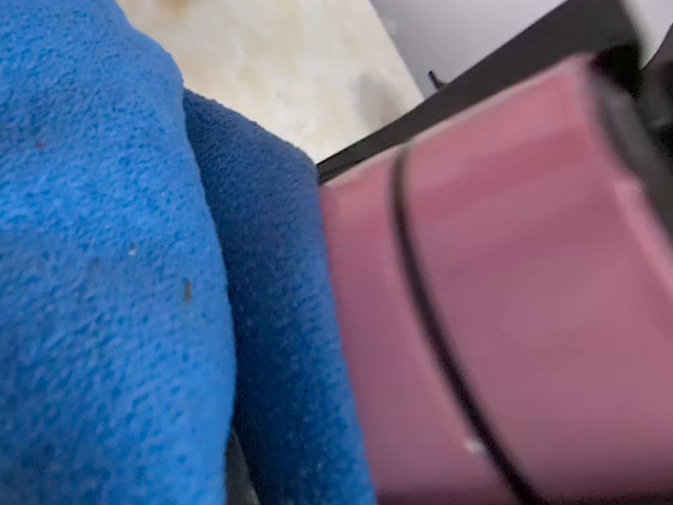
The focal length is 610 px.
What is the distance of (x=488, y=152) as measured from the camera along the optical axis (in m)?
0.092

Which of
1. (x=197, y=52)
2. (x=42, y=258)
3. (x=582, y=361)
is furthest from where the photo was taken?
(x=197, y=52)

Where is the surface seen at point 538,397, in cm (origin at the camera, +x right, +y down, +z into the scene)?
(2.2, 1.5, 8.7)

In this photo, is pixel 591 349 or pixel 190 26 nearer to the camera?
pixel 591 349

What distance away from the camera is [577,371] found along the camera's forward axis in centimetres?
8.5

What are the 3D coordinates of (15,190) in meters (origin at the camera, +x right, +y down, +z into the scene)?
(-0.036, -0.006, 0.064)

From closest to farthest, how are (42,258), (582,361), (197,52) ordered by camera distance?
(42,258), (582,361), (197,52)

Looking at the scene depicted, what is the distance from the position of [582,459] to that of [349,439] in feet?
0.084

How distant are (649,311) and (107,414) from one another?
59 mm

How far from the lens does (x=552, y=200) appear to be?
0.085 m

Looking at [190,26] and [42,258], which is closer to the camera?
[42,258]

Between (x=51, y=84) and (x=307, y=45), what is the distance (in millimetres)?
475

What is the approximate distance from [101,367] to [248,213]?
3.8 cm

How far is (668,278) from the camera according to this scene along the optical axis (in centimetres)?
8.0

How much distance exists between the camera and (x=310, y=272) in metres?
0.093

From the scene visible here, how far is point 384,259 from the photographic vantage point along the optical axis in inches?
3.66

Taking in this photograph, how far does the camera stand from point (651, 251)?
8.0cm

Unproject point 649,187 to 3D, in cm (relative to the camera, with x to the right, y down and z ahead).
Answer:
(3.4, -0.8, 8.4)

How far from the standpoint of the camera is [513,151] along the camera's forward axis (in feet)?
0.296

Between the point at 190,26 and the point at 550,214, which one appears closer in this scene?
the point at 550,214

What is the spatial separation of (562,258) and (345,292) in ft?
0.090

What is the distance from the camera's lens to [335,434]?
0.087m
